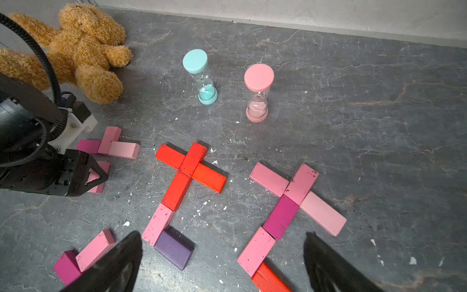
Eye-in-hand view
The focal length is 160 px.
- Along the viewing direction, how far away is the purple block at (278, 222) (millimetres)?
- Close to 254 millimetres.
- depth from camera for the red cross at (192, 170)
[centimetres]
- Its depth is about 30.2 centimetres.
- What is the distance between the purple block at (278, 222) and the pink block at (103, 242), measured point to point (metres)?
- roughly 0.303 metres
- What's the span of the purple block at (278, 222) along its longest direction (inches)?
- around 2.3 inches
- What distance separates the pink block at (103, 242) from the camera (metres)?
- 0.288 metres.
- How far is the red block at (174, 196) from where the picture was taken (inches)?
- Around 11.5 inches.
